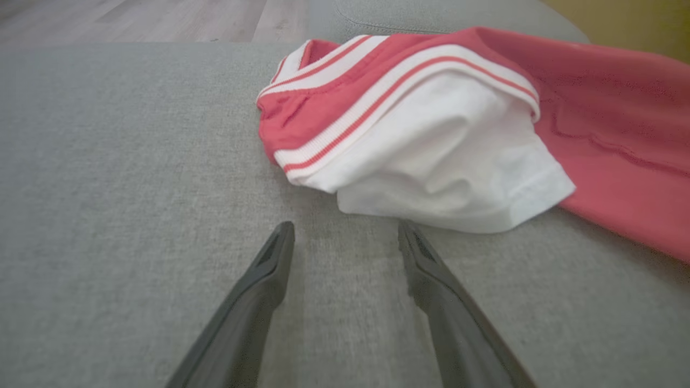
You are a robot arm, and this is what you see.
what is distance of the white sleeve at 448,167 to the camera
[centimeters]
10.1 cm
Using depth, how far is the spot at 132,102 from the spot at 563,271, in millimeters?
250 mm
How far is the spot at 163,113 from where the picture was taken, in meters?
0.154 m
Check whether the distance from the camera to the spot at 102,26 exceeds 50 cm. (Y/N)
Y
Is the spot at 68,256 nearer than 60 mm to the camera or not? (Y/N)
N
